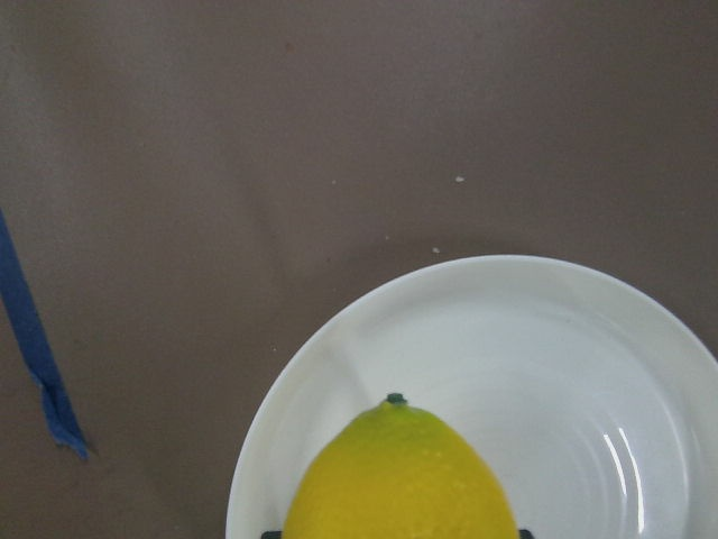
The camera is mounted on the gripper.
- the point at (294, 103) distance from lens: 0.19 meters
- the lemon near (399, 476) distance from lens: 0.16 meters
- the plate near (560, 361) distance from lens: 0.19 meters
- the point at (116, 243) distance from lens: 0.19 meters
- the point at (447, 441) distance from lens: 0.18 meters
- the point at (198, 268) distance from lens: 0.19 meters
- d(the lemon near (399, 476), the plate near (560, 361)): 0.08 meters
- 3D distance between the point at (294, 103) and the point at (617, 451): 0.17 meters
